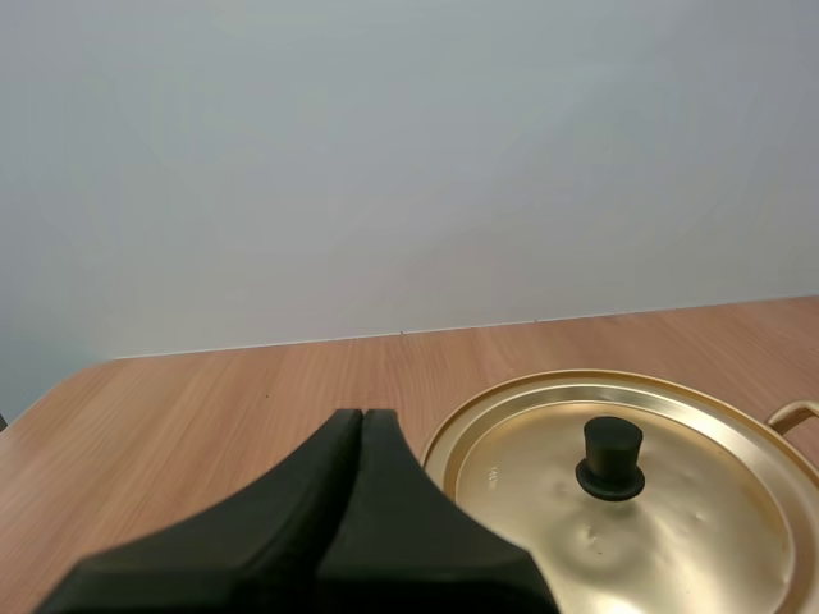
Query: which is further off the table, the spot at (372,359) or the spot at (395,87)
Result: the spot at (395,87)
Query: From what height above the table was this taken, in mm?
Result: ~240 mm
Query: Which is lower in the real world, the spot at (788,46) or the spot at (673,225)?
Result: the spot at (673,225)
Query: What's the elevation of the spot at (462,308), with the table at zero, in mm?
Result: ~21 mm
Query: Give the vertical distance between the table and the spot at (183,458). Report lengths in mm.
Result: ~0 mm
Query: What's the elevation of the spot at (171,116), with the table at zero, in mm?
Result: ~226 mm
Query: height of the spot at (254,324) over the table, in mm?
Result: ~24 mm
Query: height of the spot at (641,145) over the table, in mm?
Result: ~168 mm
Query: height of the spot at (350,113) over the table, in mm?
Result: ~215 mm
